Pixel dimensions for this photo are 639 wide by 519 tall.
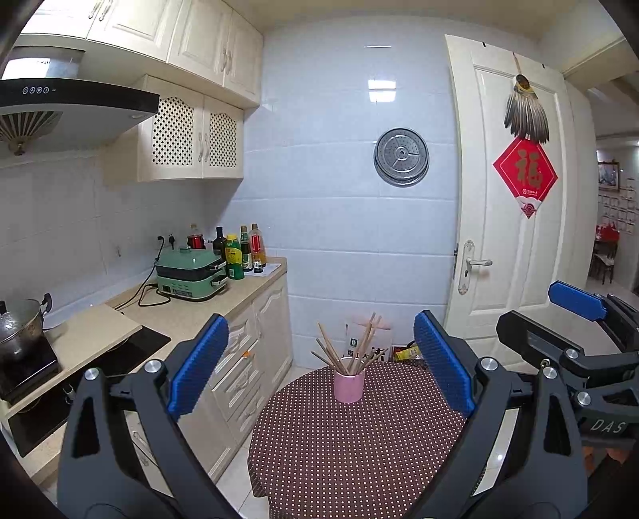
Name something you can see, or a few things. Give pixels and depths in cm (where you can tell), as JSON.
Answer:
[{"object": "white door", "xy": [515, 224], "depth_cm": 84.7}, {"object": "brown polka-dot cloth", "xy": [348, 451], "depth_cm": 39.1}, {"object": "pink cup", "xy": [348, 384], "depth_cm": 52.3}, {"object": "kitchen counter", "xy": [188, 315], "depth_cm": 81.4}, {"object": "green cooker", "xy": [190, 276], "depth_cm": 89.7}, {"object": "pot", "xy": [20, 327]}]

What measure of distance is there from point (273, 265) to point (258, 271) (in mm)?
125

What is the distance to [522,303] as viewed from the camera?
92.0cm

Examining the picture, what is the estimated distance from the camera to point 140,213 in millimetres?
962

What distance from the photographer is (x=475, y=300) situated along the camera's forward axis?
963 millimetres

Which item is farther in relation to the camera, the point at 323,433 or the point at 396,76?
the point at 396,76

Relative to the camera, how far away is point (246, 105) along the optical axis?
3.895ft

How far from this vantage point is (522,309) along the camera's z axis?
925 mm

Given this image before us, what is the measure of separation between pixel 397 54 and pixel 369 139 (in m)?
0.528

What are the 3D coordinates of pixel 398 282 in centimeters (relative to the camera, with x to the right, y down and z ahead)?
(41.2, 19.0, 126.5)

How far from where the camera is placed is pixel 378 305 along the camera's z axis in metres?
1.323

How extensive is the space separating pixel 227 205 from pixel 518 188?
5.146 ft

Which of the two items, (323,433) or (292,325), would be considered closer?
(323,433)

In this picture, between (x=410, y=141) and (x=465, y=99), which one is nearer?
(x=465, y=99)

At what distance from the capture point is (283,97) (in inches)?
46.41

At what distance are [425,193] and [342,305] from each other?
75.9cm

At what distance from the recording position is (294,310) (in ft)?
4.839

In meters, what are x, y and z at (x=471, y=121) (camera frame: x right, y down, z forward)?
(0.625, -0.522, 0.784)
